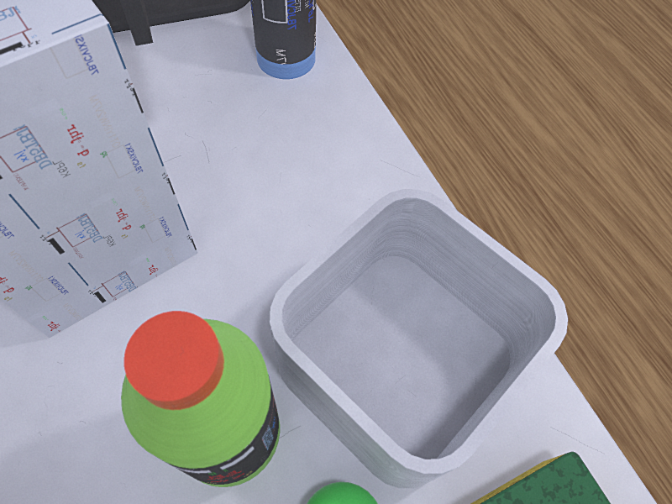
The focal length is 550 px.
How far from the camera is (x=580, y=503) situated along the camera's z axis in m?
0.26

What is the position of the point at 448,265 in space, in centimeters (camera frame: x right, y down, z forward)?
(6.5, 0.8, 32.0)

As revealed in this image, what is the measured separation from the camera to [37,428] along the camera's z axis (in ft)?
0.97

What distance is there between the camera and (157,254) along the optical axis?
1.052 ft

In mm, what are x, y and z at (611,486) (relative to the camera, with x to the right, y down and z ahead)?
(147, 125, 294)

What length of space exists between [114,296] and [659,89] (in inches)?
57.12

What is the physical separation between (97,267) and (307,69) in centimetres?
22.3

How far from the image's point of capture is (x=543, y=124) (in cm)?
128.6

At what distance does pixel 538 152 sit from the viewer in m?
1.25

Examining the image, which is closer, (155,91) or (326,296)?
(326,296)

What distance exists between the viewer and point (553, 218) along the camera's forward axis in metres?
1.16

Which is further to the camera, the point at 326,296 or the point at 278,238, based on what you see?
the point at 278,238

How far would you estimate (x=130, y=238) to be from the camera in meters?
0.29

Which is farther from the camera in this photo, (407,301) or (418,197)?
(407,301)

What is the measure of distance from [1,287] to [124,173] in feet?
0.27

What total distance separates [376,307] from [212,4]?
0.938 feet

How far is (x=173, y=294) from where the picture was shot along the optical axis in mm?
335
